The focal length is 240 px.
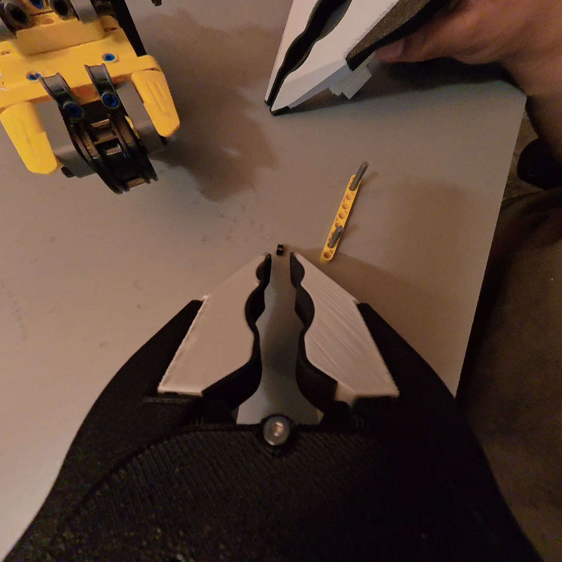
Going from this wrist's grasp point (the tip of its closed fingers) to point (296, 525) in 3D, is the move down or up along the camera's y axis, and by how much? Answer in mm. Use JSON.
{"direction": "down", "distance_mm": 56}

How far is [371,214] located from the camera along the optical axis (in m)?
0.175

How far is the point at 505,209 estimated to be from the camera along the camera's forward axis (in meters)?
0.205

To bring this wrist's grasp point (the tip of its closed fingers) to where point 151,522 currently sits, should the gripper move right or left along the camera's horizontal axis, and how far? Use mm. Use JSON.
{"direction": "left", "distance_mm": 22}

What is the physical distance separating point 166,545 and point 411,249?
7.23 inches

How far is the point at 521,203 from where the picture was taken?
8.01 inches

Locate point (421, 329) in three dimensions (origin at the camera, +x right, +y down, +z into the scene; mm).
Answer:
(92, 31, 154)

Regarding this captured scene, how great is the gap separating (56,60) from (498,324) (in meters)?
0.282

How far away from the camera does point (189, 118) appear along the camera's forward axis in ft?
0.634

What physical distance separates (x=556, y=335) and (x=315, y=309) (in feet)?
0.476

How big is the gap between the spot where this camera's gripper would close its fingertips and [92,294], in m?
0.124

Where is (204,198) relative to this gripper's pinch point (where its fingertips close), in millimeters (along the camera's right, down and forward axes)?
(-57, -47, 22)

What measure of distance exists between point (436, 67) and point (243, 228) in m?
0.237

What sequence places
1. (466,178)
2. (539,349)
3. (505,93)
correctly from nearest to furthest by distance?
(539,349)
(466,178)
(505,93)

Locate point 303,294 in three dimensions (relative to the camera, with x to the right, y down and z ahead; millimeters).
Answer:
(10, 6, 102)

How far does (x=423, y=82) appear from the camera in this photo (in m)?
0.211

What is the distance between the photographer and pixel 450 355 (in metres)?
0.149

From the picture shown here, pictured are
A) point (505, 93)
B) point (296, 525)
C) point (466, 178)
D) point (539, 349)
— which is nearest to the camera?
point (296, 525)

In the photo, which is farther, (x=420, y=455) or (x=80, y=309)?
(x=80, y=309)

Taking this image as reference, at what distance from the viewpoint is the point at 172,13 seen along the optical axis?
225mm

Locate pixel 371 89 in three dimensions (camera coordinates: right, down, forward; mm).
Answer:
(79, -169, 207)

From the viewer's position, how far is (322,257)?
0.516ft

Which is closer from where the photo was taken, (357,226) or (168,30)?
(357,226)

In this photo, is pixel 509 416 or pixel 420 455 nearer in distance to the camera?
pixel 420 455

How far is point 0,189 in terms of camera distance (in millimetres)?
170

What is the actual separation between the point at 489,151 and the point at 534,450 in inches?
8.24

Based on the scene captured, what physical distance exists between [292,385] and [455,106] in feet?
0.873
